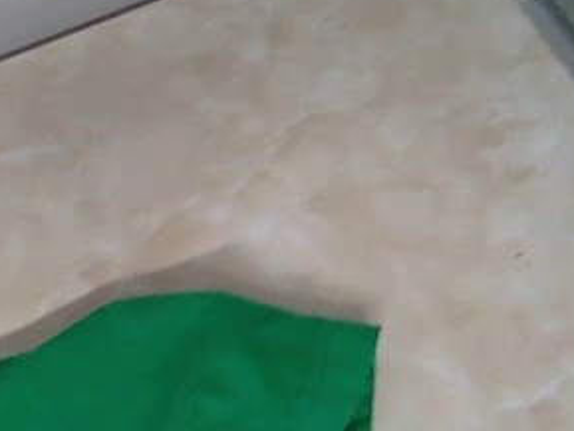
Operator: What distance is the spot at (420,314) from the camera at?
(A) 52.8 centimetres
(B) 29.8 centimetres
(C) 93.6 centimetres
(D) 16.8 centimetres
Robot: (B)
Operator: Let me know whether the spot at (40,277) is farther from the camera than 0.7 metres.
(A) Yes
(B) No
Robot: (B)
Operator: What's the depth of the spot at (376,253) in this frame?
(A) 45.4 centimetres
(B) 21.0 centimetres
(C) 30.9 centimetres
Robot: (C)
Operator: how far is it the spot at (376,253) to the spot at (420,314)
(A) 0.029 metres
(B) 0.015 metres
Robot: (A)
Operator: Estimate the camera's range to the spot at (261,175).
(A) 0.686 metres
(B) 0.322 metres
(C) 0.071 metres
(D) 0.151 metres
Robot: (B)
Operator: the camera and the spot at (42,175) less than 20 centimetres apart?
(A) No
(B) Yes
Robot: (A)
